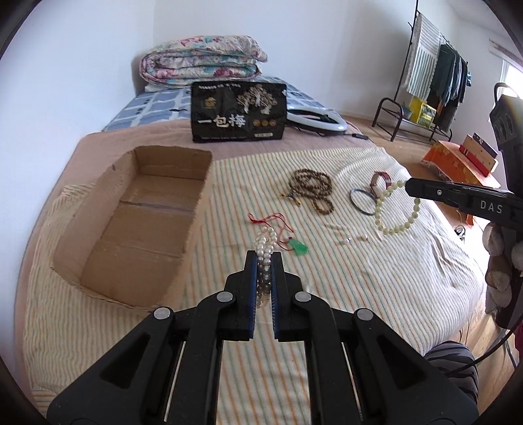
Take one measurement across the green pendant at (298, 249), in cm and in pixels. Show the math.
Actual size ≈ 2.9 cm
Endpoints: (288, 243), (306, 253)
Size in the image = sqrt((306 - 288)^2 + (253 - 243)^2) = 21 px
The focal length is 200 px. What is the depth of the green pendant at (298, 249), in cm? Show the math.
Distance from the camera = focal length * actual size / size in the image = 200 * 2.9 / 21 = 27.6 cm
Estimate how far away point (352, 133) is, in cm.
60.9
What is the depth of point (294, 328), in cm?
6.5
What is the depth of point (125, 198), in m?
0.286
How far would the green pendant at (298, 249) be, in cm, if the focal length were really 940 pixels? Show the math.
Distance from the camera = focal length * actual size / size in the image = 940 * 2.9 / 21 = 129.8 cm
